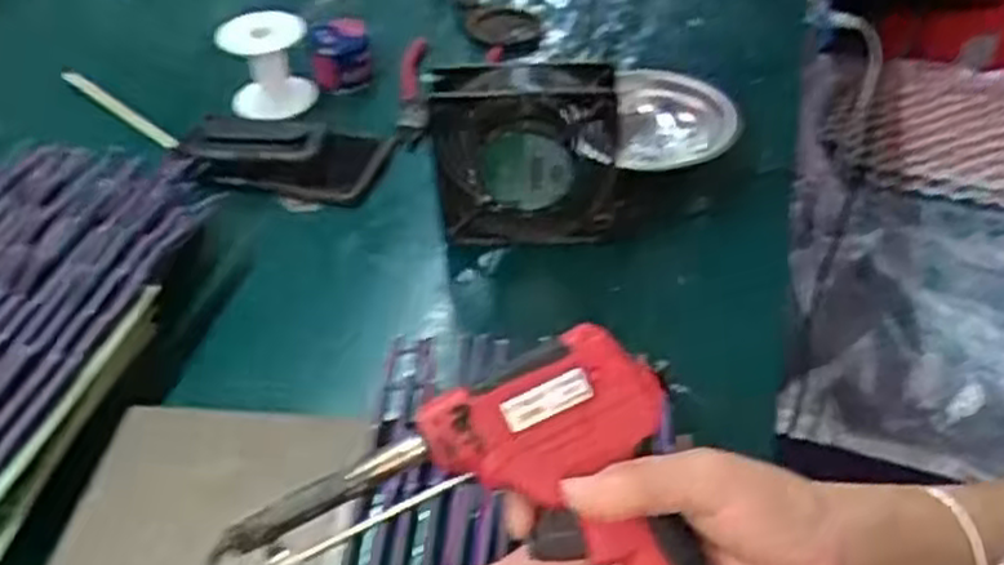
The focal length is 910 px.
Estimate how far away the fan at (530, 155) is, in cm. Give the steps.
Opposite edges: (427, 133), (618, 133)
Real size ~ 12.5 cm
Size in the image = 618 - 427 = 191 px
Distance = focal length * real size / size in the image = 910 * 12.5 / 191 = 59.6 cm
